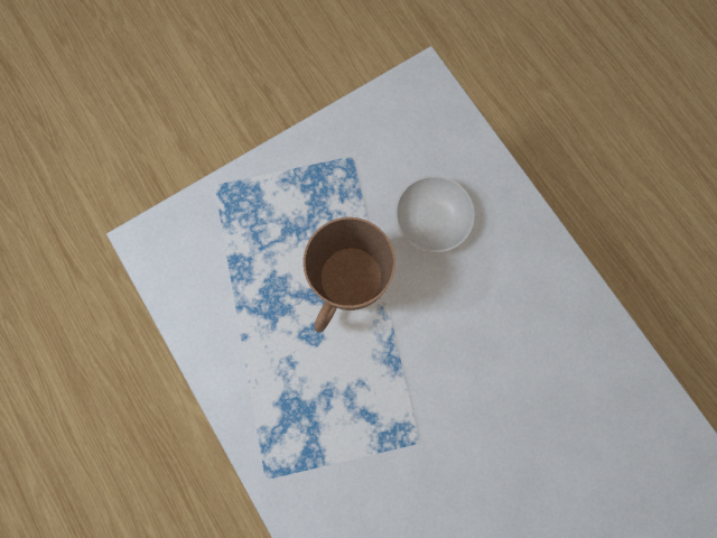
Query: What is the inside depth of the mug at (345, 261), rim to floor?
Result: 120 mm.
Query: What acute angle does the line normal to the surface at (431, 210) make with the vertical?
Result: 0°.
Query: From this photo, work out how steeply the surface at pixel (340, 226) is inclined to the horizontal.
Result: 89°.
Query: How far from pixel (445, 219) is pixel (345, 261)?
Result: 151 mm.
